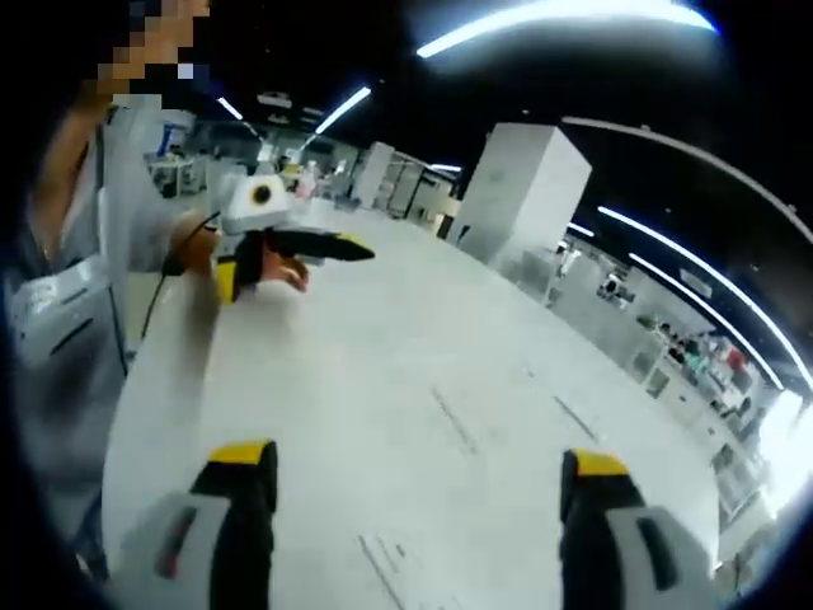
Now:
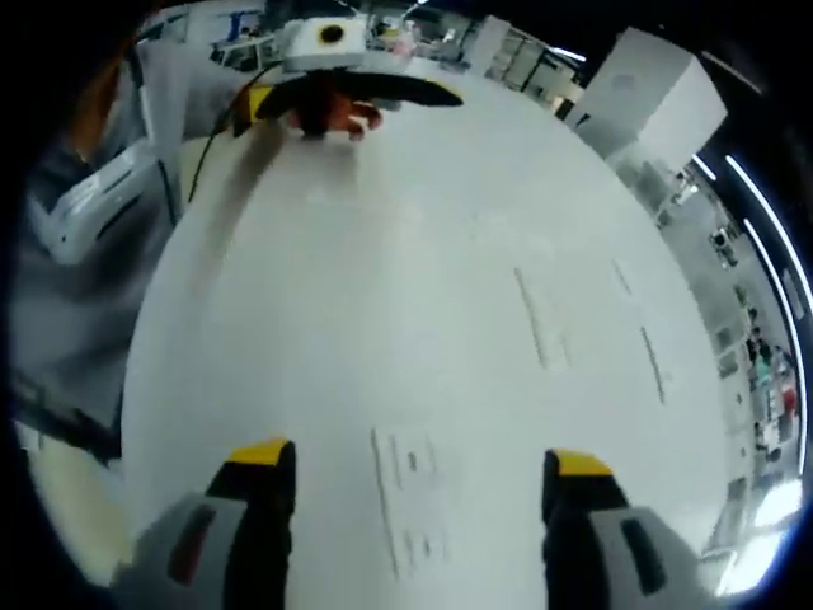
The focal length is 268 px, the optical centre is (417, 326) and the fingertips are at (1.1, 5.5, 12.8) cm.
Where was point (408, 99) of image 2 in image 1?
[329, 256]
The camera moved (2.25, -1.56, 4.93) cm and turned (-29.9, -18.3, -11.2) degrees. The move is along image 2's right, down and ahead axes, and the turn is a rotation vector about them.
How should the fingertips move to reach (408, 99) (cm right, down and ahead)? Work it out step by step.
Same point in image 1: (329, 256)
Lens distortion: too large to triangulate
Estimated depth ≈ 17.5 cm
Right of the camera ≈ -0.9 cm
Down from the camera ≈ -20.3 cm
Offset = (right, down, depth) - fingertips = (-0.9, -20.3, 17.5) - (1.1, 5.5, 12.8) = (-2.0, -25.8, 4.7) cm
Between the fingers? no
